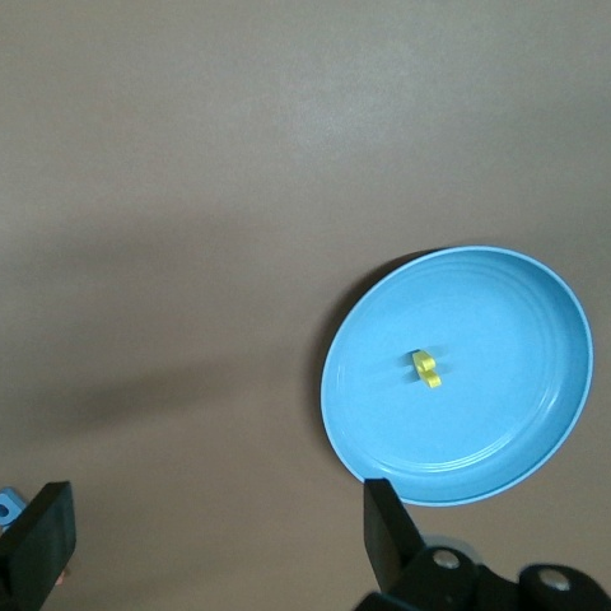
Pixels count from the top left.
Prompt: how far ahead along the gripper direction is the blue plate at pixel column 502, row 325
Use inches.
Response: It's 7.8 in.

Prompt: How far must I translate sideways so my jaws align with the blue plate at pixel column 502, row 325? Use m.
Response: That's 0.195 m to the right.

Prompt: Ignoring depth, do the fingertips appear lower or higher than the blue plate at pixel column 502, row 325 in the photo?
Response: The fingertips are lower in the photo.

